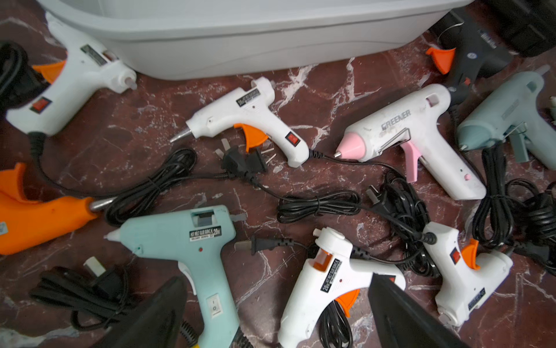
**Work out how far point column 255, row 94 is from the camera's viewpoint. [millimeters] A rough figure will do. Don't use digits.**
Two hundred twenty-two millimetres.

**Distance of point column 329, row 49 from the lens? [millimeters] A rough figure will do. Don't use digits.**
Two hundred twenty-eight millimetres.

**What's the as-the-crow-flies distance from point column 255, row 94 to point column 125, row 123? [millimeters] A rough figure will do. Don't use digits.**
One hundred forty-six millimetres.

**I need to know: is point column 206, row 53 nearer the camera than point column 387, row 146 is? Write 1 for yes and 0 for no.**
1

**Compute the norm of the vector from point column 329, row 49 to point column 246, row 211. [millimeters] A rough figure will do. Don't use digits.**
Two hundred millimetres.

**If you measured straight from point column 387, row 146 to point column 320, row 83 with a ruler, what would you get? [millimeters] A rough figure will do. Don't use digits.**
One hundred sixteen millimetres.

